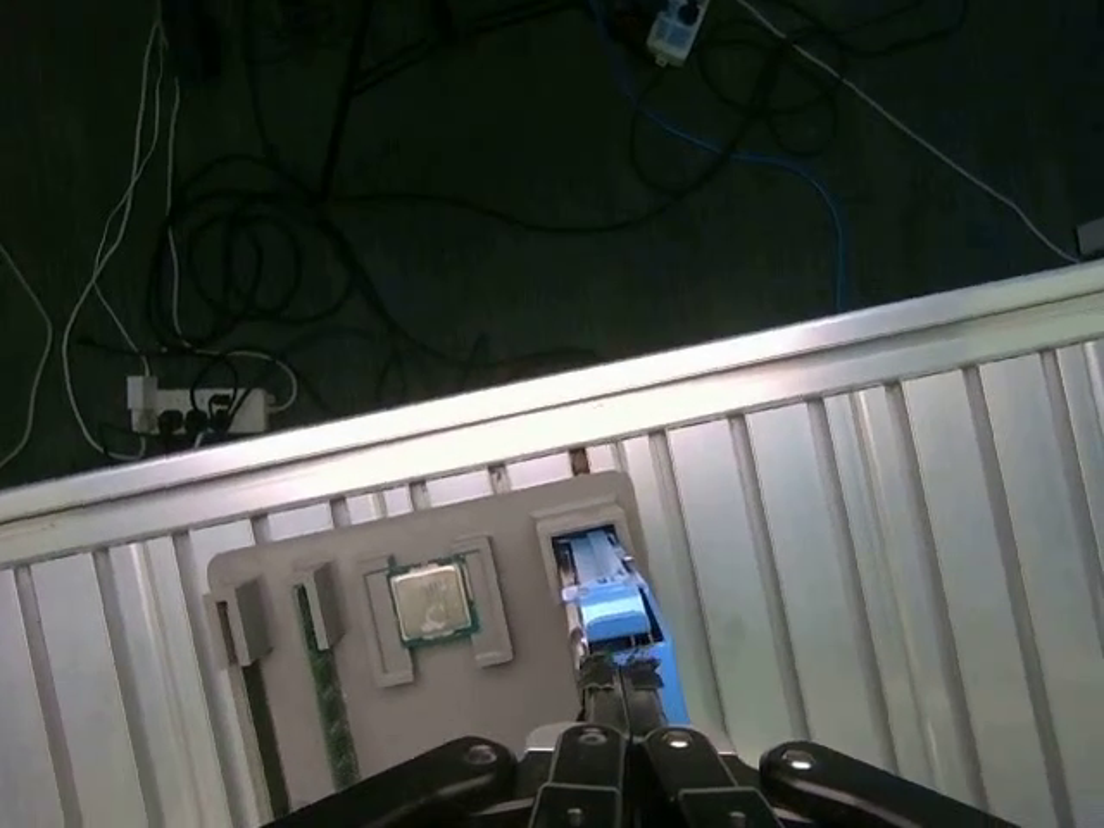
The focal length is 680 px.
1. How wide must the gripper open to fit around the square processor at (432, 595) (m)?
0.034 m
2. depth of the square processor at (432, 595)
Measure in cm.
31.1 cm
